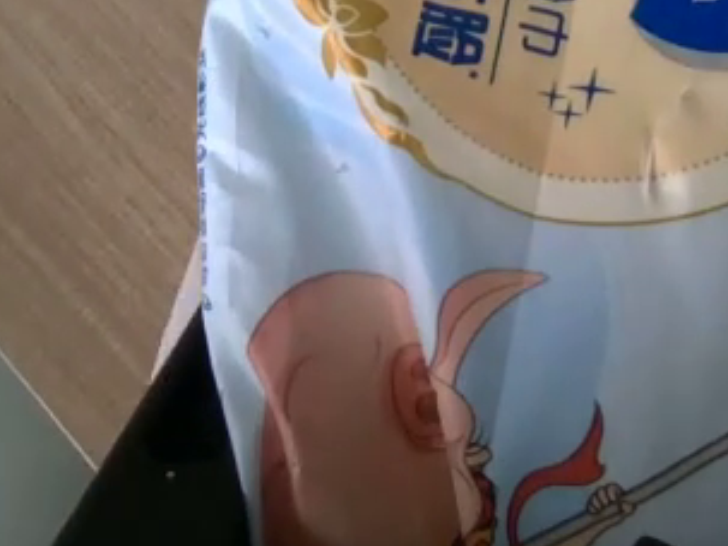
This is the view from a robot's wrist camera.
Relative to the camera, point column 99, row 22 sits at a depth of 29 centimeters.
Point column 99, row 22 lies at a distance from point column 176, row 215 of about 8 centimeters.
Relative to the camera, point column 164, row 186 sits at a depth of 27 centimeters.
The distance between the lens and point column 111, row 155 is 27 centimeters.
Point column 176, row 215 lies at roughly 27 centimeters from the camera.
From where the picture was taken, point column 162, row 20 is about 29 centimeters away.
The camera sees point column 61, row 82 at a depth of 28 centimeters.
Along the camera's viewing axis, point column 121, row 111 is 28 centimeters out.
